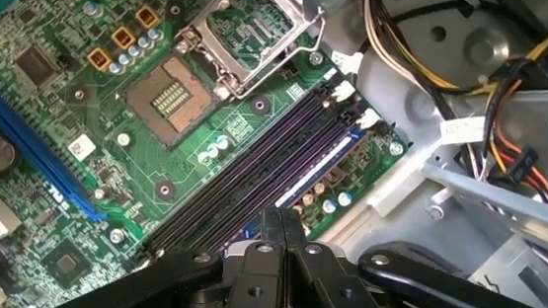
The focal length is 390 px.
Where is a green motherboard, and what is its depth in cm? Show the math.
Position in the image: (80, 56)
Edge pixels: (4, 13), (187, 201)
Size in pixels = √((187 - 4)² + (201 - 13)²) = 262 px
Physical size ≈ 15.4 cm
Distance = focal length × physical size / size in pixels = 390 × 15.4 / 262 = 22.9 cm
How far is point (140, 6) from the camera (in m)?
0.23
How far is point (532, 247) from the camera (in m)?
0.19
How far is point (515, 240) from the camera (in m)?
0.19
